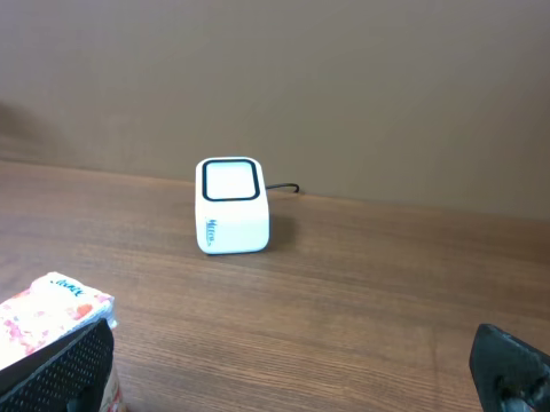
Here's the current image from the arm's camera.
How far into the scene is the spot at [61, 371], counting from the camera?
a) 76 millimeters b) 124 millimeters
a
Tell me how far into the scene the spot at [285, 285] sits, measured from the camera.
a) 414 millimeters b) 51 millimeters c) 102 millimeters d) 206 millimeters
a
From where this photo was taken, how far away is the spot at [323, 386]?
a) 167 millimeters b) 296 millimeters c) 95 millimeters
b
